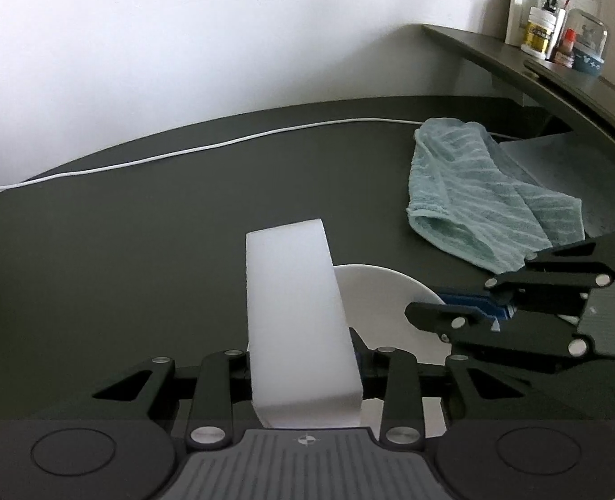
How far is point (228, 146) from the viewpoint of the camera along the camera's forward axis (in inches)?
14.03

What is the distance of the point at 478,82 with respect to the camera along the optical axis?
50.7cm

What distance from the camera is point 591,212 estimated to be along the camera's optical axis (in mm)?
330

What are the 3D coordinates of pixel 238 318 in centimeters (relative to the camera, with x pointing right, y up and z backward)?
(-4.7, -4.6, -22.0)

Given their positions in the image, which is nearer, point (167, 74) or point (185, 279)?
point (185, 279)

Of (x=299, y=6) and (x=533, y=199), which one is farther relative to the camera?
(x=299, y=6)

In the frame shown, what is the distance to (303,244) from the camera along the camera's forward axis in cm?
11.8

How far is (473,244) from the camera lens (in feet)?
0.887

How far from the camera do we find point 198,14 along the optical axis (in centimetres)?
29.7

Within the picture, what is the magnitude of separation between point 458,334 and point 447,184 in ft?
0.748

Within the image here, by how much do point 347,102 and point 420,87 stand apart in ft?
0.472

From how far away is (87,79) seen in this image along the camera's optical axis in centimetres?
29.2

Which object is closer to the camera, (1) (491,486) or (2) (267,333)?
(1) (491,486)

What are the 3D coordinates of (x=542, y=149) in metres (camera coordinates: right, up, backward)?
(0.362, 0.158, -0.406)

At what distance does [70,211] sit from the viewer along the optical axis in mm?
282

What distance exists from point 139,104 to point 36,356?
305 millimetres

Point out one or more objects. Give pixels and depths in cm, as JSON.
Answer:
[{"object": "shelf", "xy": [549, 73], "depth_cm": 25.5}, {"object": "bowl", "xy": [385, 296], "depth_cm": 19.1}, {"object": "grey mat", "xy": [572, 170], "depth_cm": 38.5}, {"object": "white sponge block", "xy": [296, 315], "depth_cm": 10.1}]

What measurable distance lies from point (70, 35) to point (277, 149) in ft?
0.949
